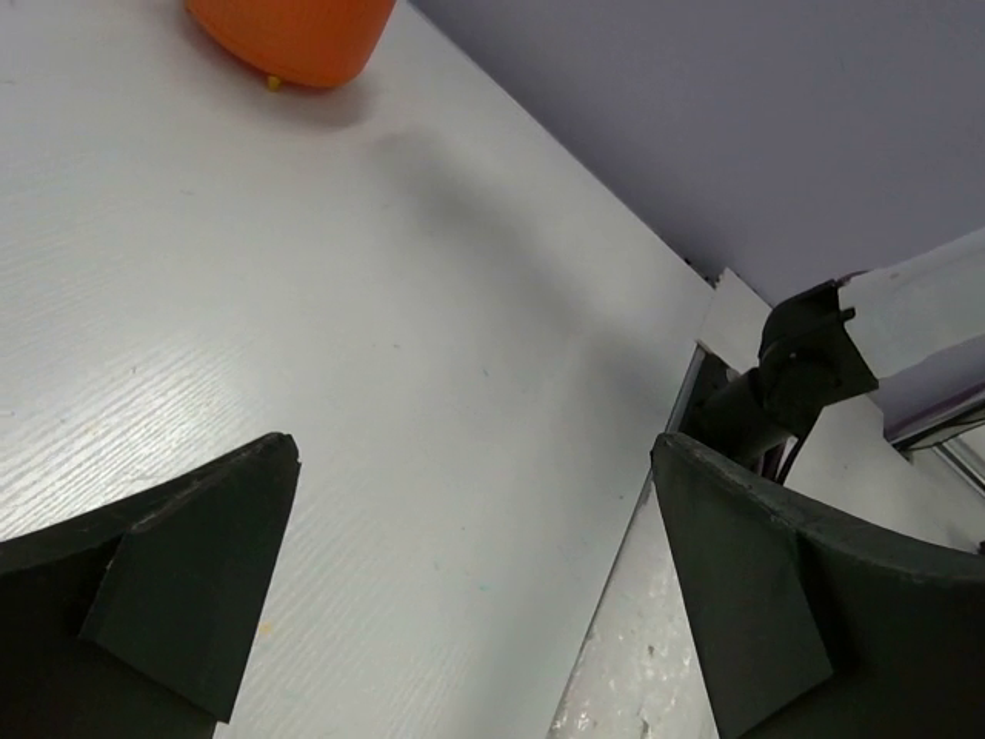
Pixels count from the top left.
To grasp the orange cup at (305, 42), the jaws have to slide left.
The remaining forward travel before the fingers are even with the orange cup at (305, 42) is 37.4 centimeters.
